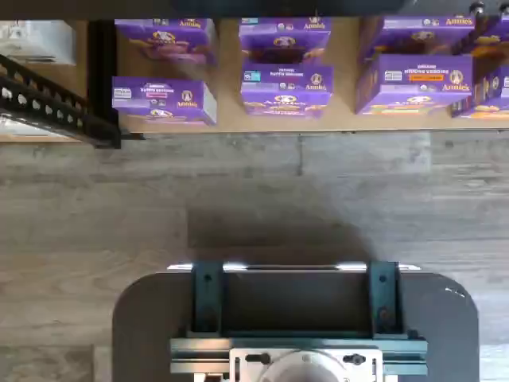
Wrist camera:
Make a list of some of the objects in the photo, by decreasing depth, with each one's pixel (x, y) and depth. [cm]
- purple snack box: [192, 40]; 80.5 cm
- purple snack box: [490, 38]; 80.2 cm
- white box: [22, 41]; 78.4 cm
- purple snack box: [385, 34]; 78.1 cm
- purple snack box: [490, 98]; 77.3 cm
- purple snack box: [262, 40]; 76.8 cm
- purple snack box: [153, 99]; 73.7 cm
- purple snack box: [287, 90]; 73.4 cm
- purple snack box: [393, 83]; 72.7 cm

